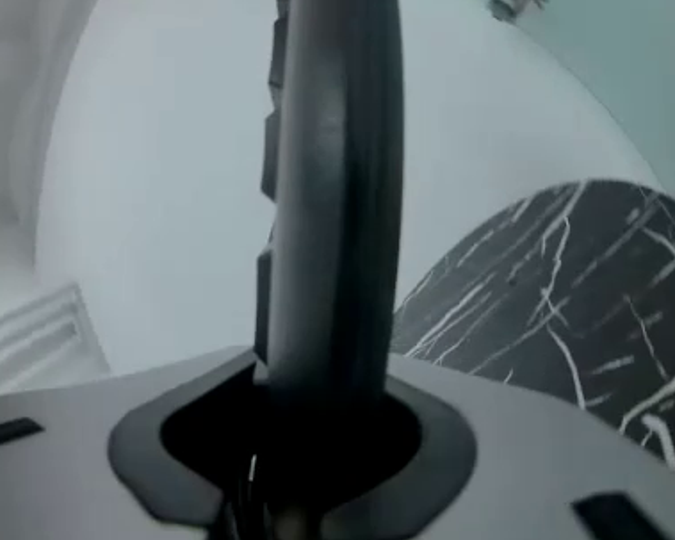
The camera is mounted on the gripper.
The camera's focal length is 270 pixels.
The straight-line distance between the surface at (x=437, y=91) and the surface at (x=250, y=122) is 54.0 cm.
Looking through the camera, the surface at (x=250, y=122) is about 69.3 cm away.
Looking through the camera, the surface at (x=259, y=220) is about 81.9 cm away.
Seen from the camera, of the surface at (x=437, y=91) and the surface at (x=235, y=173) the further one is the surface at (x=235, y=173).
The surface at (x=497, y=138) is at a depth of 60.8 cm.
